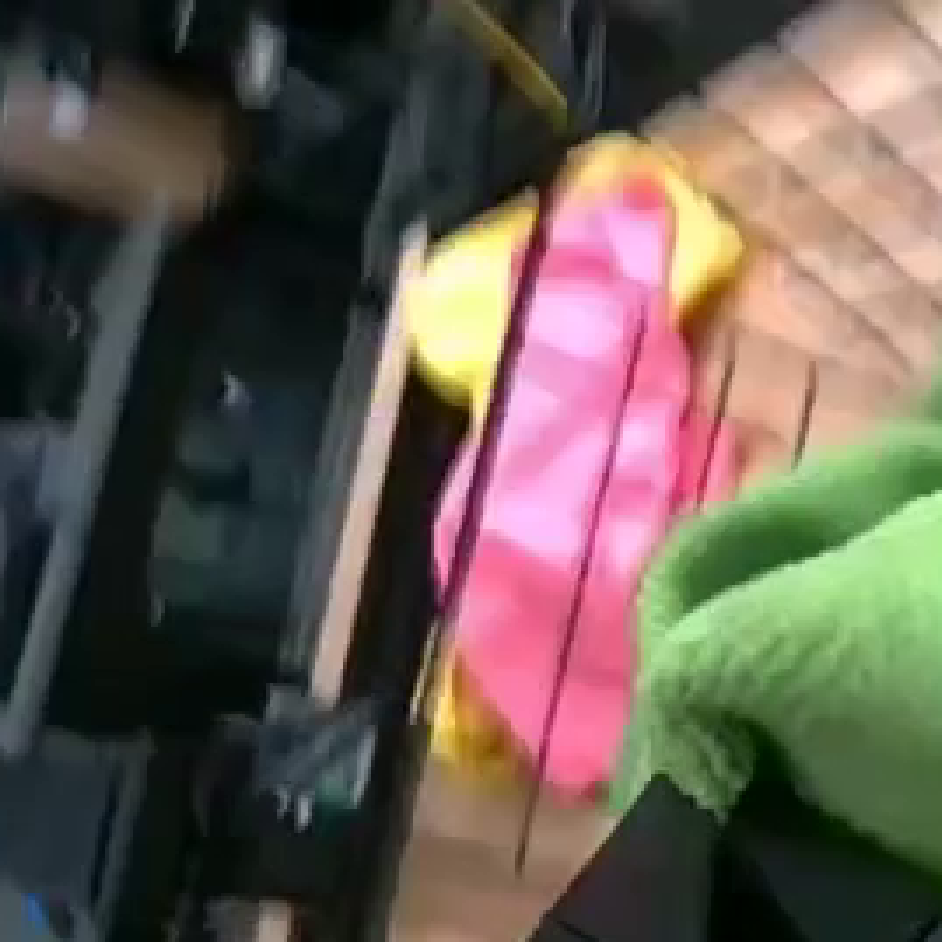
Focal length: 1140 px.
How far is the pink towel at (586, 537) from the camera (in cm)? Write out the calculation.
True size: about 20.2 cm
Edges: (525, 743), (672, 253)
Size in pixels = sqrt((672 - 525)^2 + (743 - 253)^2) = 512 px
Depth = focal length * true size / size in pixels = 1140 * 20.2 / 512 = 45.0 cm
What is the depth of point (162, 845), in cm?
52.3
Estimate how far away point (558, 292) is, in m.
0.480
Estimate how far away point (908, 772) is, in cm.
8.8
